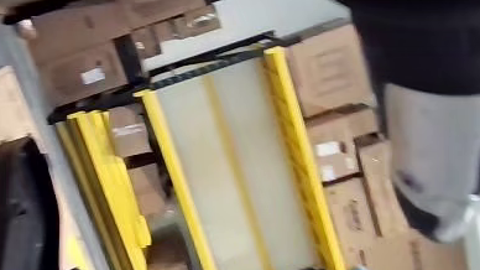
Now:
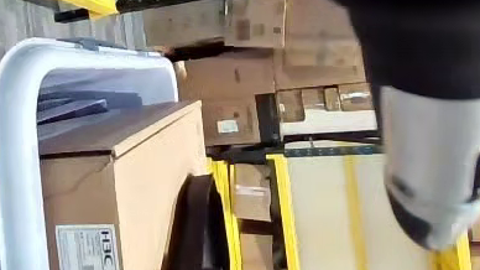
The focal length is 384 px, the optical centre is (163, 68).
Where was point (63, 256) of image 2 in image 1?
out of view
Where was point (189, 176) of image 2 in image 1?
[13, 148]
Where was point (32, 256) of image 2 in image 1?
out of view
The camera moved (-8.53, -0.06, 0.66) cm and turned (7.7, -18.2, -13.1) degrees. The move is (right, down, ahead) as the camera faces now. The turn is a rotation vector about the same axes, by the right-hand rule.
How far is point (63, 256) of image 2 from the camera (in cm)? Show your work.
Match in image 1: out of view, so can't triangulate
Estimated depth ~ 28.8 cm
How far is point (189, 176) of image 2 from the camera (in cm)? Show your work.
Match in image 1: (13, 148)
Lens distortion: small
Corrected for the turn = (13, 148) rotated by (-7.7, 18.2, 13.1) degrees = (120, 174)
Parallax in x = 120 - 189 = -69 px
Pixels from centre = 120 - 163 = -43 px
Depth = (focal length * move right - pixels from centre * move ahead) / parallax = (384 * (-8.53) - (-43) * 0.66) / (-69) = (-3275.52 - (-28.38)) / (-69) = -3247.14 / (-69) = 47.1 cm
